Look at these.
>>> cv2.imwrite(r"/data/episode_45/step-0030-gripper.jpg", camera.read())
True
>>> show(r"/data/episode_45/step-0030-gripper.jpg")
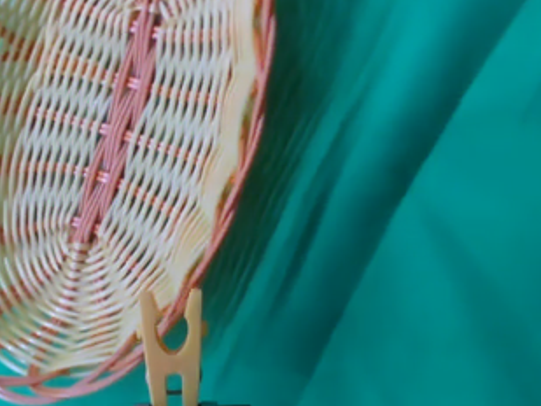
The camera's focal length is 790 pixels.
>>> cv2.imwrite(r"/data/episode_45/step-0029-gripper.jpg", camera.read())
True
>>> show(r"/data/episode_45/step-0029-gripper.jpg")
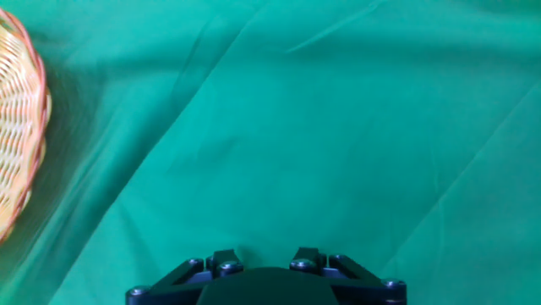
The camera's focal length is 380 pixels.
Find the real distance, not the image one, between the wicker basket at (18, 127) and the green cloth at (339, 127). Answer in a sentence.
The Euclidean distance from the wicker basket at (18, 127) to the green cloth at (339, 127) measures 0.227 m.
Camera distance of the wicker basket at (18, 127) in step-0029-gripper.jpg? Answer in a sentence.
Along the camera's viewing axis, the wicker basket at (18, 127) in step-0029-gripper.jpg is 0.272 m out.
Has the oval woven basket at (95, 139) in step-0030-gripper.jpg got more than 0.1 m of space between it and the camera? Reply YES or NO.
YES
